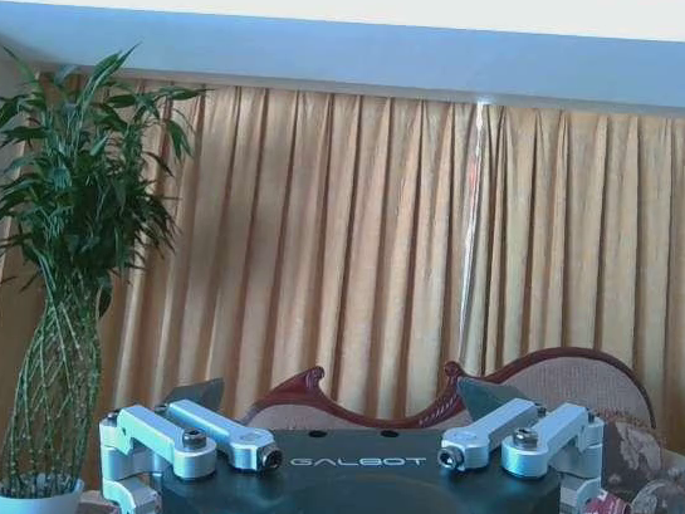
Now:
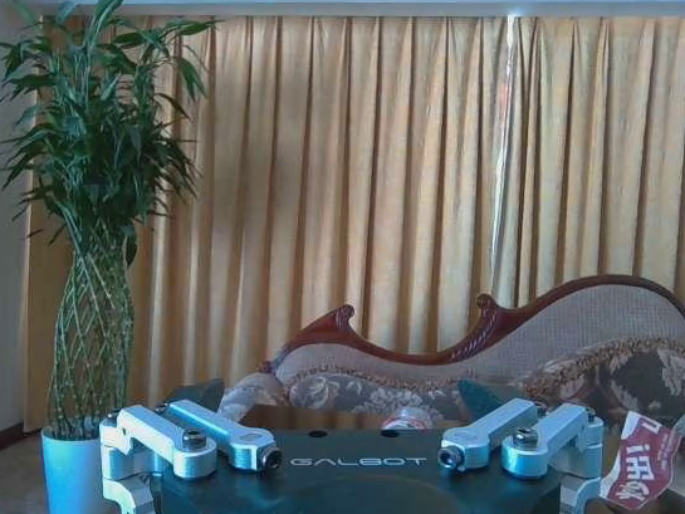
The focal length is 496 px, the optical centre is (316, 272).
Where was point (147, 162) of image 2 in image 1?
[129, 216]
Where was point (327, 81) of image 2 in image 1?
[308, 150]
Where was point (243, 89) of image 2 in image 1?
[227, 153]
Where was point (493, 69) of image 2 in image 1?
[463, 149]
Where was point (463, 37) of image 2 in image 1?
[436, 118]
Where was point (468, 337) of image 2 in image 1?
[435, 404]
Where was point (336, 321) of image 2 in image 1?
[306, 382]
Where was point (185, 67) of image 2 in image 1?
[173, 128]
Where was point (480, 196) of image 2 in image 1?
[450, 266]
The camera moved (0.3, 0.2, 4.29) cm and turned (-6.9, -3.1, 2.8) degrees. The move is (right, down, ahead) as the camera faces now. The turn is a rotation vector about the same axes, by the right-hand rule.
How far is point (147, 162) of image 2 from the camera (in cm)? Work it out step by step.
Match in image 1: (129, 216)
Lens distortion: small
Without the rotation = (129, 216) rotated by (6.9, 3.1, -2.8) degrees = (152, 165)
Shift in x = 152 - 147 = 5 px, too small to triangulate
Depth ≈ 192.6 cm
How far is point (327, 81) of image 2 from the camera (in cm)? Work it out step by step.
Match in image 1: (308, 150)
Lens distortion: small
Without the rotation = (308, 150) rotated by (6.9, 3.1, -2.8) degrees = (327, 84)
Shift in y = 84 - 81 = 3 px, too small to triangulate
Depth ≈ 256.5 cm
